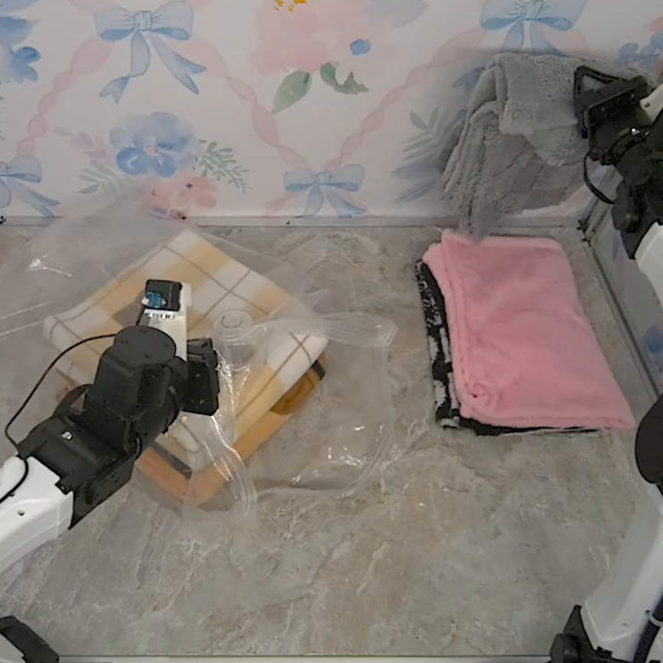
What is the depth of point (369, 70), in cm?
104.3
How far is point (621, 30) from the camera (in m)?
0.989
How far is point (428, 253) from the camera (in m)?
1.114
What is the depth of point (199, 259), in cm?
102.6
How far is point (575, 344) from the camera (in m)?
1.007
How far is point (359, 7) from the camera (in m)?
0.961
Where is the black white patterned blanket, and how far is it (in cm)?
(432, 299), 108.5 cm
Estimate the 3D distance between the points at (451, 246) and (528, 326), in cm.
17.7
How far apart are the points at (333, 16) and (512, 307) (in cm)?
51.3
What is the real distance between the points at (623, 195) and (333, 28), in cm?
48.6
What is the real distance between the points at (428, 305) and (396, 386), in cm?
15.8
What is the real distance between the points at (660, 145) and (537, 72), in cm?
19.8
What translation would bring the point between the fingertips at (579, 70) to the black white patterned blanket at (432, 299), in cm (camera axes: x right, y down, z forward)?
-11.4, 28.9, 23.9
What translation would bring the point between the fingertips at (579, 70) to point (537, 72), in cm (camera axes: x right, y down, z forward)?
-5.8, 0.6, -1.1
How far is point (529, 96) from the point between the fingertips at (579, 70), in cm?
7.7
